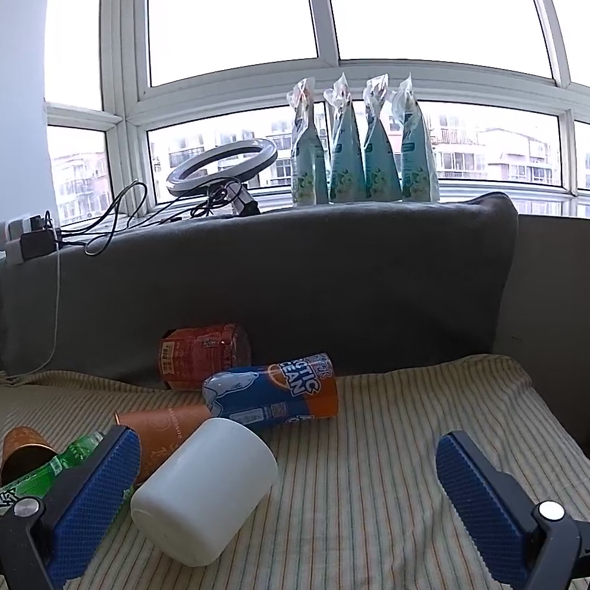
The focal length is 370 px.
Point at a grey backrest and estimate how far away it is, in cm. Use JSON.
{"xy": [283, 285], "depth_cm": 45.0}
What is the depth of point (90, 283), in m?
0.46
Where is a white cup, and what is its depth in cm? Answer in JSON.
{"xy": [205, 497], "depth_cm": 21.2}
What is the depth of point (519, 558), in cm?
5.5
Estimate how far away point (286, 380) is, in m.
0.34
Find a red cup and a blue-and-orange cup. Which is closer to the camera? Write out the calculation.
Red cup: pixel (202, 354), depth ≈ 41.1 cm
Blue-and-orange cup: pixel (273, 395), depth ≈ 33.5 cm
Depths: 33.5 < 41.1
Answer: blue-and-orange cup
